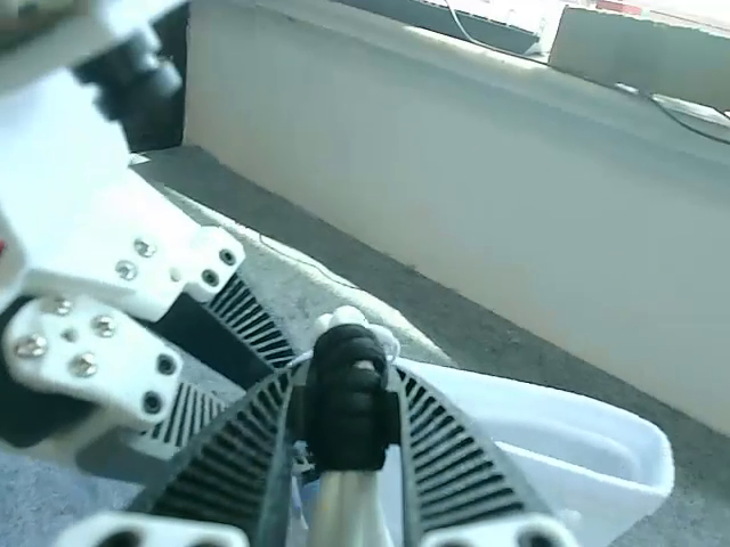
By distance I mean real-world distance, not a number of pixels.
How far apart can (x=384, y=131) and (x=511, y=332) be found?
273 millimetres

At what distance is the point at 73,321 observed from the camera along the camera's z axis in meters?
0.127

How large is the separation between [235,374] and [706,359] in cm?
46.6

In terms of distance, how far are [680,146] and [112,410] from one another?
0.460 meters

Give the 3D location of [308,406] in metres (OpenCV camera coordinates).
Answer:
(-0.016, 0.030, 0.118)

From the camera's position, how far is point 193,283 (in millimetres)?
162

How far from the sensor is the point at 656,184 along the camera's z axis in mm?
451

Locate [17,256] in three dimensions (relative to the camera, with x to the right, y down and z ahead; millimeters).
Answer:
(-80, -4, 114)

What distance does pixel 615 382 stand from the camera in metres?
0.552

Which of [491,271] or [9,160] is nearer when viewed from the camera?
[9,160]

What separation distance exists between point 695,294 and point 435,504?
0.472 metres

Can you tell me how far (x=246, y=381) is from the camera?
18.0 centimetres

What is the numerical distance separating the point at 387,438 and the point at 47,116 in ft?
0.340

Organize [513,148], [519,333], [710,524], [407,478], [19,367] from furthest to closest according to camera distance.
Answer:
[519,333], [513,148], [710,524], [19,367], [407,478]

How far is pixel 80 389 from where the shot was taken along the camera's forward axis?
4.89 inches

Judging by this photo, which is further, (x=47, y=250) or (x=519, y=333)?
(x=519, y=333)

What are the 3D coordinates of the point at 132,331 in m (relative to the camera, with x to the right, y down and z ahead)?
(-0.067, 0.015, 0.140)

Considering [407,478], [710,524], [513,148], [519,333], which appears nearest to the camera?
[407,478]

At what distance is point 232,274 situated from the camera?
177 mm

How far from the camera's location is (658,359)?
50.3cm

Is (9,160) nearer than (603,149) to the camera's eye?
Yes

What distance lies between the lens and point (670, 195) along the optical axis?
17.66 inches

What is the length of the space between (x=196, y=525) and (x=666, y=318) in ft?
1.668
